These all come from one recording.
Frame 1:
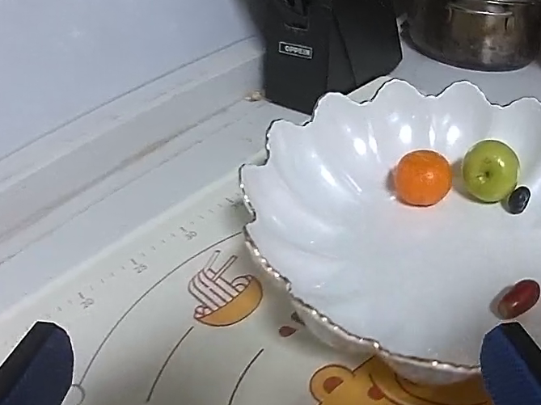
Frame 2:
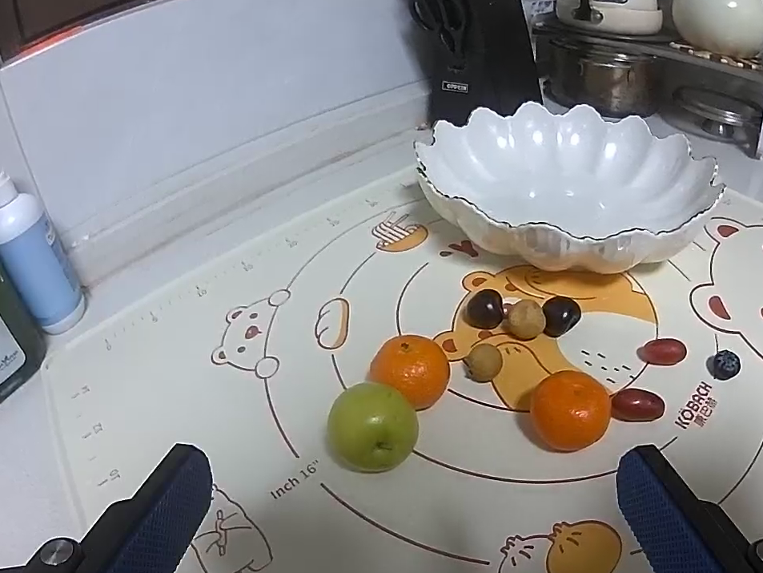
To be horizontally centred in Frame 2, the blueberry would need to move left.
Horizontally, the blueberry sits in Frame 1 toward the right.
